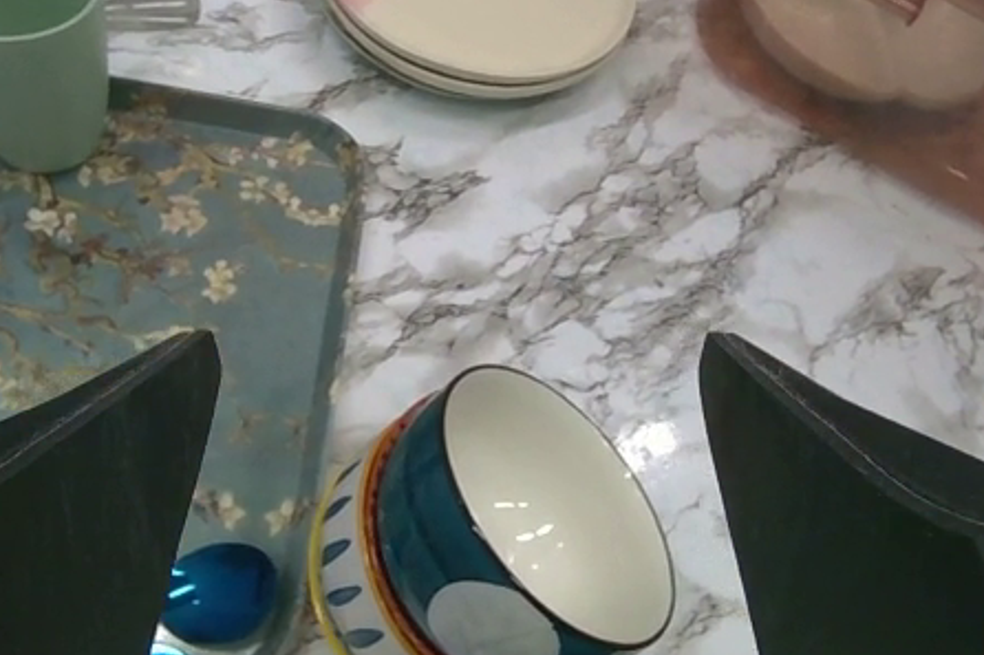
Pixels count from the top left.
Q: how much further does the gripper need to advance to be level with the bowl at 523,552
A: 0.8 inches
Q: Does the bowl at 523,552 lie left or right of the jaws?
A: right
